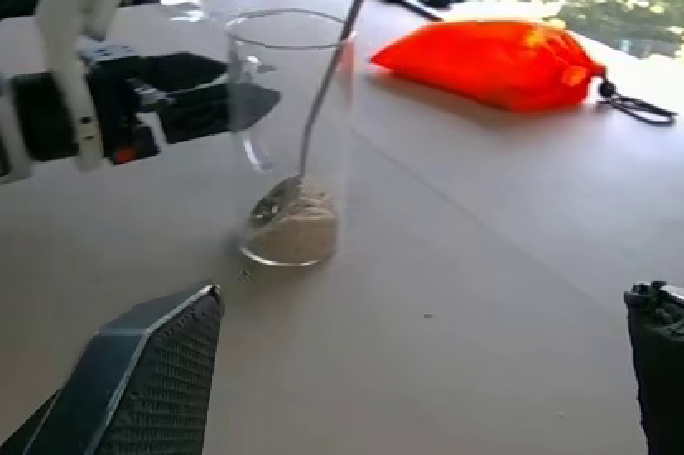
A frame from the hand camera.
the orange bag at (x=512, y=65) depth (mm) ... 564
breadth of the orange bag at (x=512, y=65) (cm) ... 7.8
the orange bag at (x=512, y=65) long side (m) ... 0.202
